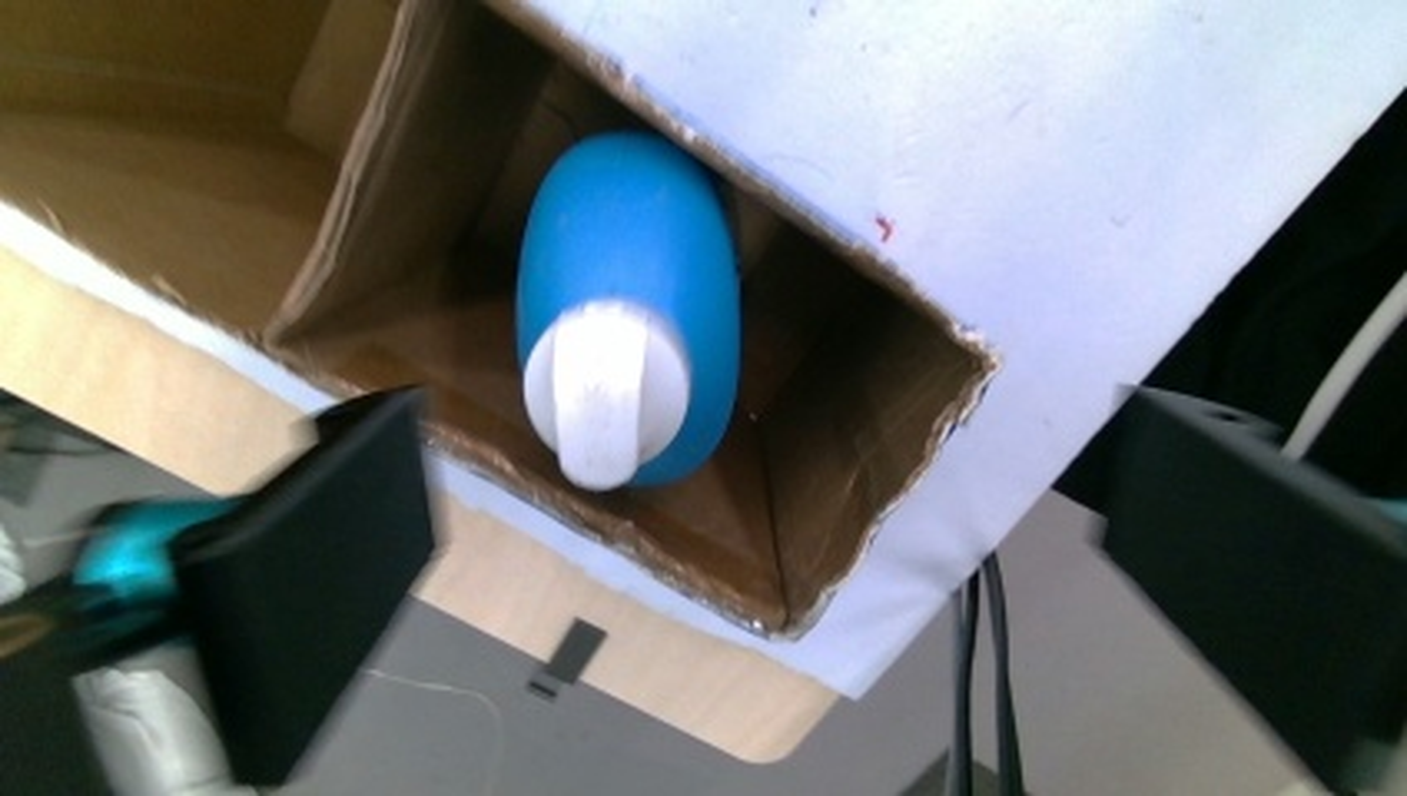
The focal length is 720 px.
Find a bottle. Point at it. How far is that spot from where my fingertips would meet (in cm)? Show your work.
Where the fingertips would meet: at (769, 439), depth ≈ 11.2 cm
Bottle: at (632, 306), depth ≈ 14.4 cm
Ahead = object depth - fingertip depth = 14.4 - 11.2 = 3.2 cm
Right of the fingertips ≈ -2.4 cm
Down from the fingertips ≈ -2.5 cm
Straight-line distance = sqrt(ahead^2 + right^2 + down^2) = sqrt(3.2^2 + (-2.4)^2 + (-2.5)^2) = 4.7 cm
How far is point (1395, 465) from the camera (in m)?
0.404
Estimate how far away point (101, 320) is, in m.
0.363
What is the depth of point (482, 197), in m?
0.306
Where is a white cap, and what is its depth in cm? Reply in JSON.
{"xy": [605, 393], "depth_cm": 13.3}
